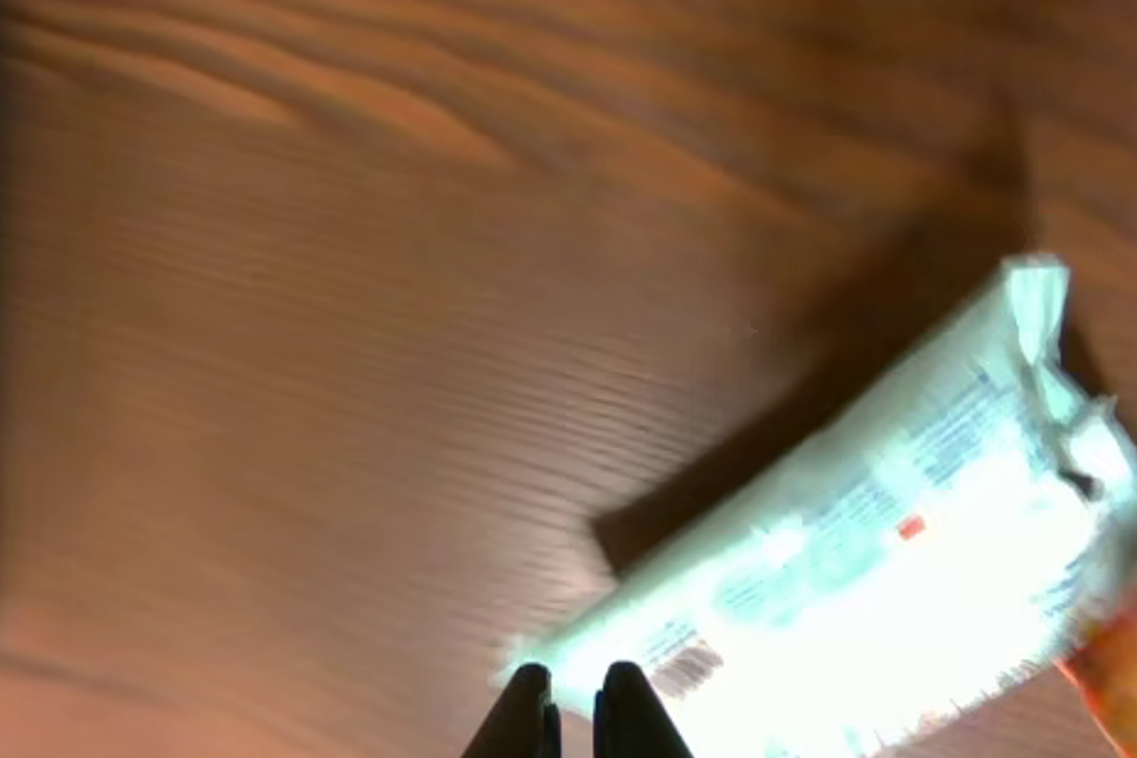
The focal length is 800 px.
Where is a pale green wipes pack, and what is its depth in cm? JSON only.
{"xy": [892, 579], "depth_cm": 17.8}
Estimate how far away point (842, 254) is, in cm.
18.2
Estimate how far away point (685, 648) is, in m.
0.191
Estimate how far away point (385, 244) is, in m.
0.208
